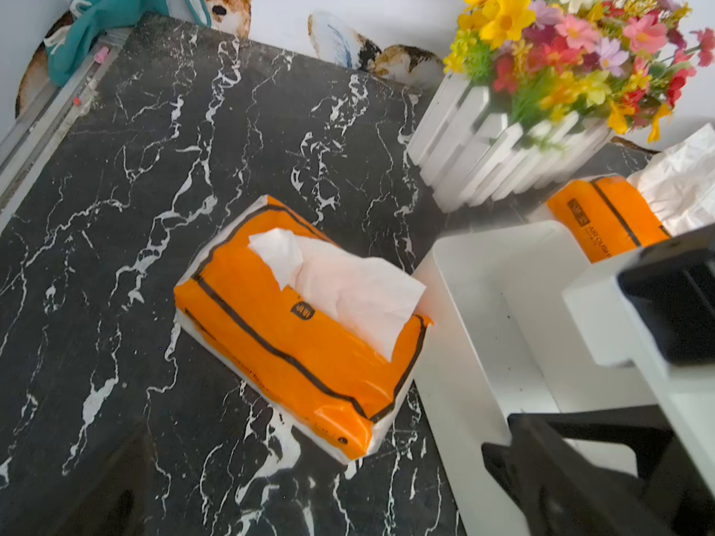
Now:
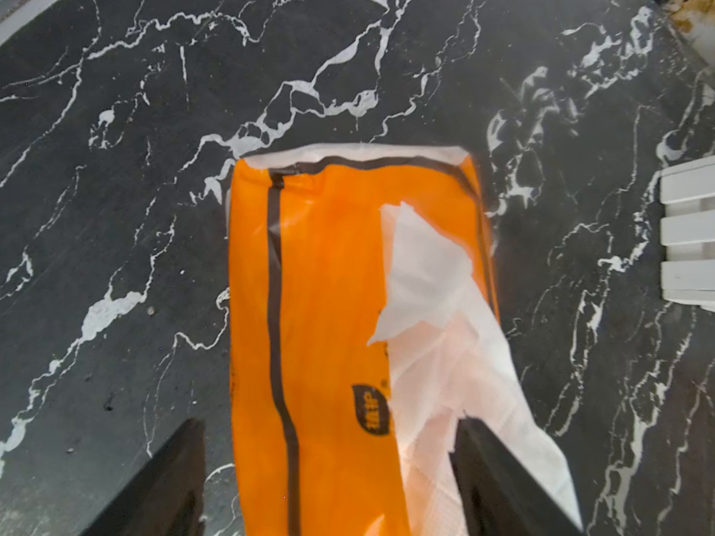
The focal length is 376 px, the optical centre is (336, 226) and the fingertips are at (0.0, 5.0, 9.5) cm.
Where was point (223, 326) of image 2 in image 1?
[175, 369]
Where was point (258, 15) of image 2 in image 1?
[123, 192]
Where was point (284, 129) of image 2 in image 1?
[166, 242]
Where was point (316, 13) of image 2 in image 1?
[158, 173]
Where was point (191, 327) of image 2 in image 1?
[155, 380]
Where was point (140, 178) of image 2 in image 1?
[86, 314]
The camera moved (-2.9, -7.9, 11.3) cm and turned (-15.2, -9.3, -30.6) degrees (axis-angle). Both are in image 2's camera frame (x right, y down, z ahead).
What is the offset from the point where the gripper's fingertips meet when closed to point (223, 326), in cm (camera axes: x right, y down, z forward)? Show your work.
Match in image 1: (175, 369)
Lens distortion: small
With the camera's turn undone = (175, 369) rotated by (15.2, 9.3, 30.6) degrees = (225, 187)
Parallax in y = 187 - 326 = -139 px
Pixels from centre = 187 - 226 = -39 px
Depth = (focal length * move down - pixels from centre * move ahead) / parallax = (376 * (-7.9) - (-39) * 11.3) / (-139) = (-2970.4 - (-440.7)) / (-139) = -2529.7 / (-139) = 18.2 cm
Right of the camera ~ -5.5 cm
Down from the camera ~ 4.5 cm
From the fingertips = (right, down, depth) - fingertips = (-5.5, 4.5, 18.2) - (0.0, 5.0, 9.5) = (-5.5, -0.5, 8.7) cm
Would the fingertips close on that exact spot? no
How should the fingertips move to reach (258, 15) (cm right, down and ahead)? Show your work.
Match in image 1: (123, 192)
Lens distortion: small, but non-square pixels can throw off triangulation
Depth by eye ~ 20.3 cm
Right of the camera ~ -4.2 cm
Down from the camera ~ -10.7 cm
From the fingertips = (right, down, depth) - fingertips = (-4.2, -10.7, 20.3) - (0.0, 5.0, 9.5) = (-4.2, -15.7, 10.8) cm
Would the fingertips close on that exact spot? no
